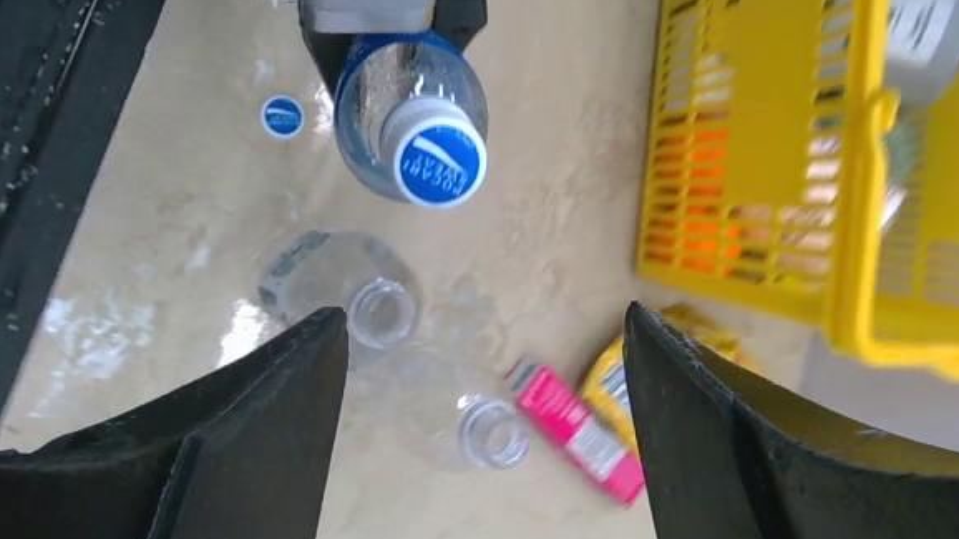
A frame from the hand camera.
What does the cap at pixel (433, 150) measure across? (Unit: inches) 1.1 in
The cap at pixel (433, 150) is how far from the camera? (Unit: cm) 19.6 cm
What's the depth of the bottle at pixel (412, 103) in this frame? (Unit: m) 0.208 m
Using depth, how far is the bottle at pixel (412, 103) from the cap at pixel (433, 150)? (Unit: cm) 2.2 cm
